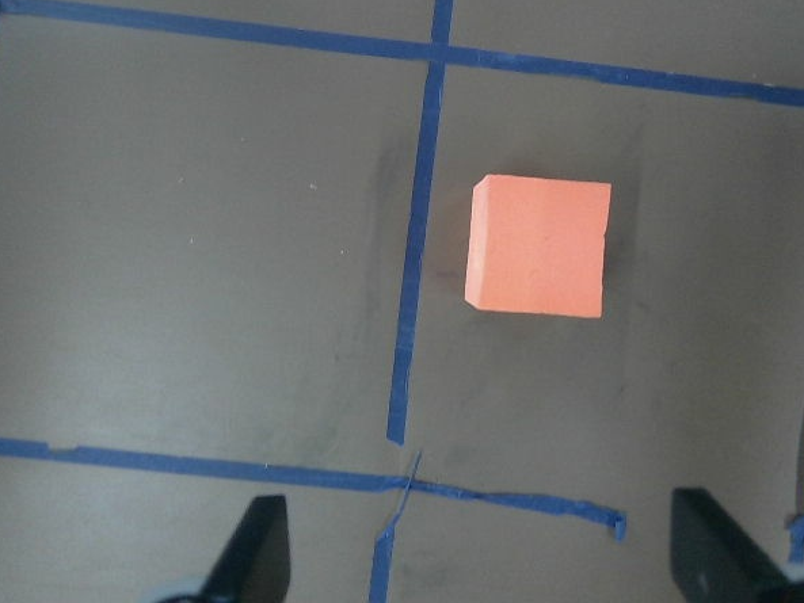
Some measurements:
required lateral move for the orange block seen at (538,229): Right.
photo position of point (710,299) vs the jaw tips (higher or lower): Higher.
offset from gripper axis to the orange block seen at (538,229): Right: 1.5 inches, then up: 2.6 inches.
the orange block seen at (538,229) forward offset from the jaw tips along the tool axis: 5.4 inches.
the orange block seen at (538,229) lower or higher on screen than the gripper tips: Higher.
